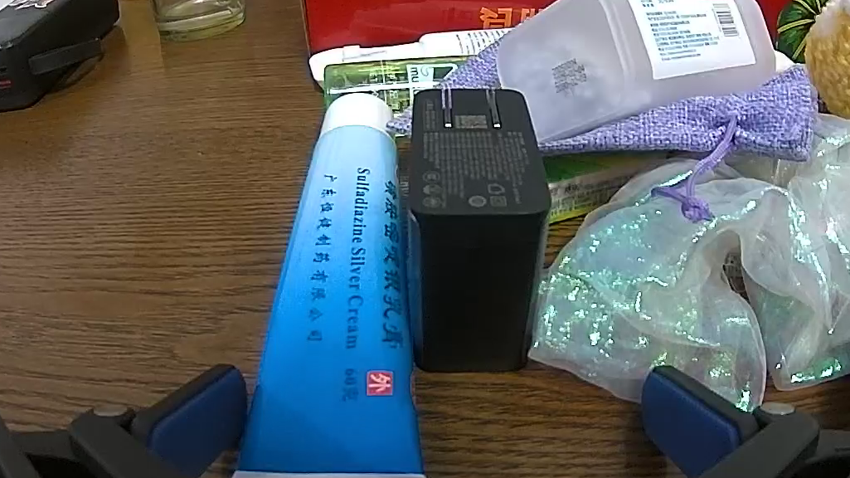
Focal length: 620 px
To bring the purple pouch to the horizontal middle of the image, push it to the left.
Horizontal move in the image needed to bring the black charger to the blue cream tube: left.
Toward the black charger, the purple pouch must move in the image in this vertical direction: down.
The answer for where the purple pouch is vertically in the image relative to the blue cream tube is up.
